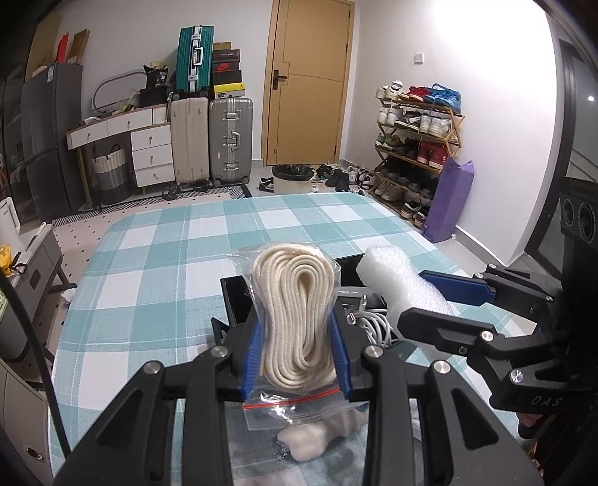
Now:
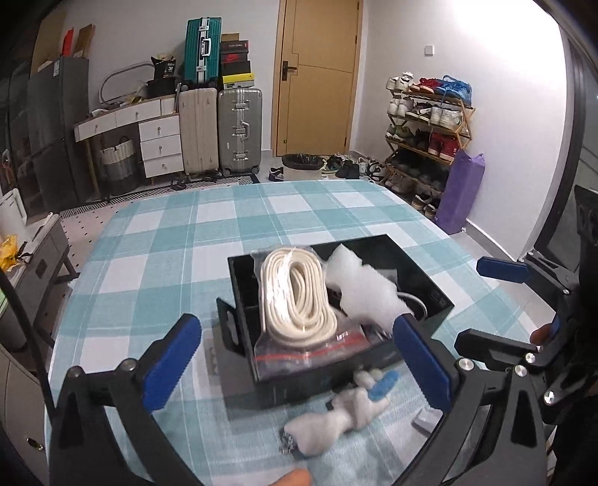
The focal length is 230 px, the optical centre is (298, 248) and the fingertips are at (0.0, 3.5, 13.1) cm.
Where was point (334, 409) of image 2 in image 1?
[323, 420]
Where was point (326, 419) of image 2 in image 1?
[316, 428]
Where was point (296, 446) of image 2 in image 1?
[289, 452]
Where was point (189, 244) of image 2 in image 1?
[182, 261]
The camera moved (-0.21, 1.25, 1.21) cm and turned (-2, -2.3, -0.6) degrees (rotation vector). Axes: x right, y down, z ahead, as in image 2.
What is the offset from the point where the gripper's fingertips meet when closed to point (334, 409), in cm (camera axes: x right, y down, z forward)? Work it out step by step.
Match in image 1: (323, 420)
Lens distortion: too large to triangulate
Depth by eye ~ 14.7 cm
Right of the camera ~ 2.9 cm
Down from the camera ~ 12.7 cm
From the fingertips = (right, down, depth) - fingertips = (2.9, 12.7, 14.7) - (0.0, 3.5, 13.1) = (2.9, 9.2, 1.6) cm
Would closing now pinch that exact spot? no
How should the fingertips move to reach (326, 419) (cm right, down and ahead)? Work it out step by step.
Match in image 1: (316, 428)
Lens distortion: too large to triangulate
Depth by eye ~ 13.6 cm
Right of the camera ~ 2.1 cm
Down from the camera ~ 12.7 cm
From the fingertips = (right, down, depth) - fingertips = (2.1, 12.7, 13.6) - (0.0, 3.5, 13.1) = (2.1, 9.2, 0.5) cm
Would closing now pinch that exact spot? no
